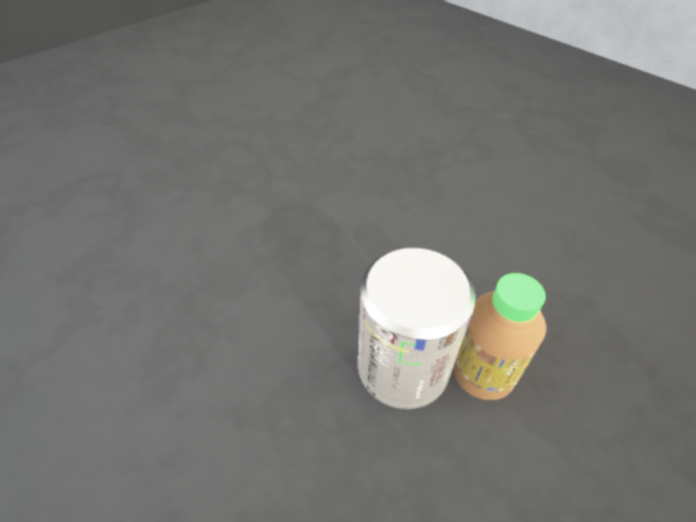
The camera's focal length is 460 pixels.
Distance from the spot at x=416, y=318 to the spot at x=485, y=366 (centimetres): 8
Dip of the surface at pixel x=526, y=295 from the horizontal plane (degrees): 0
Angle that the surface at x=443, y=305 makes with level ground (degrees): 0
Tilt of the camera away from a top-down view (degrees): 41
